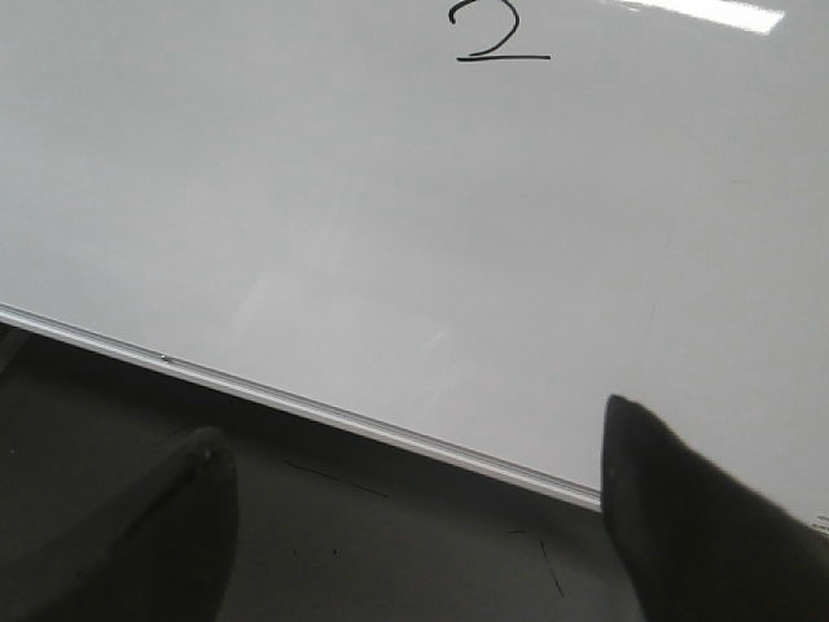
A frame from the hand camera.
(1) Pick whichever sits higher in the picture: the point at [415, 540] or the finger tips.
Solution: the finger tips
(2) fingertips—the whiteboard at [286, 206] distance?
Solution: 36.6 cm
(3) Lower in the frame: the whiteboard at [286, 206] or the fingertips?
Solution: the fingertips
